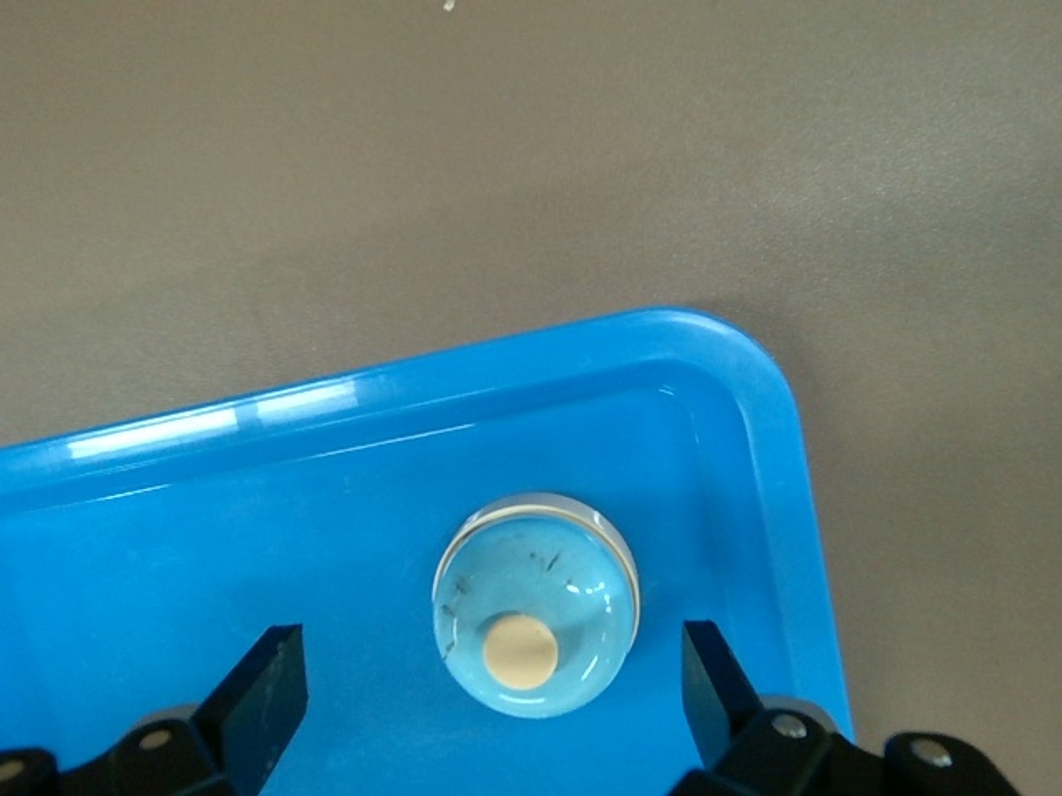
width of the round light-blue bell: 5.9 centimetres
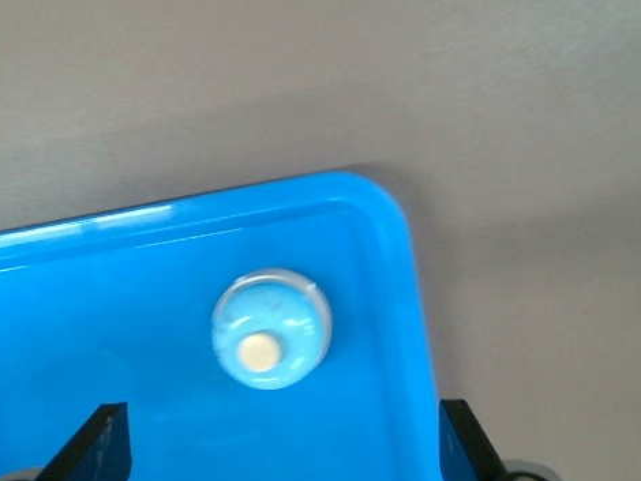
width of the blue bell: 6.4 centimetres
